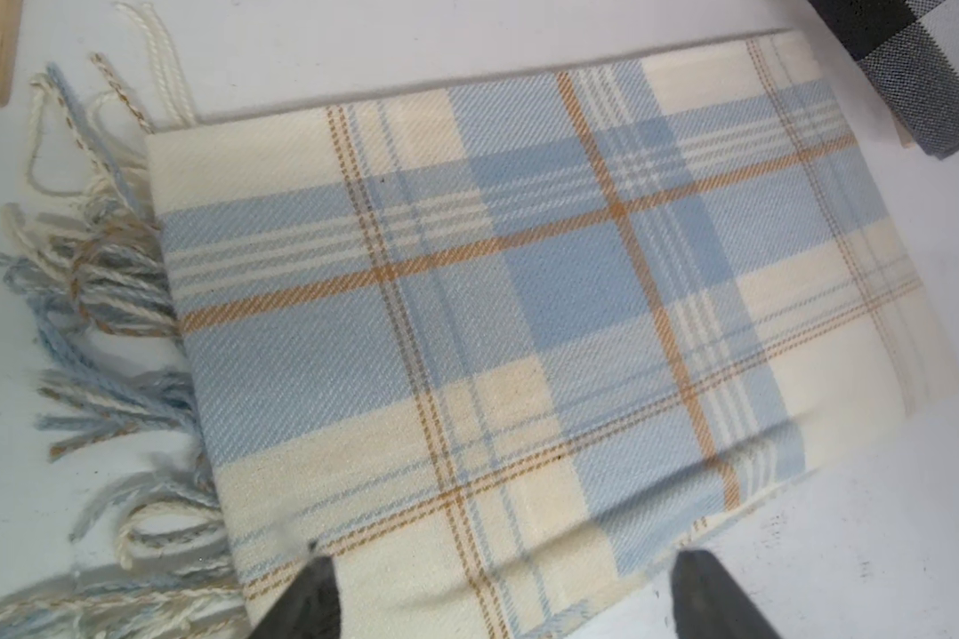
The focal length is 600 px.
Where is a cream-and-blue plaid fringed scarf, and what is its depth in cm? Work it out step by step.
Position in the image: (532, 289)
Endpoints: (423, 90), (644, 578)
Apparent size = √((644 - 423)² + (578 - 90)²) = 536 px
Actual size ≈ 25.5 cm
Distance from the camera = focal length × actual size / apparent size = 600 × 25.5 / 536 = 28.5 cm
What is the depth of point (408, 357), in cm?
28.4
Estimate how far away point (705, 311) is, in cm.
34.5
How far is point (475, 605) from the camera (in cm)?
26.4
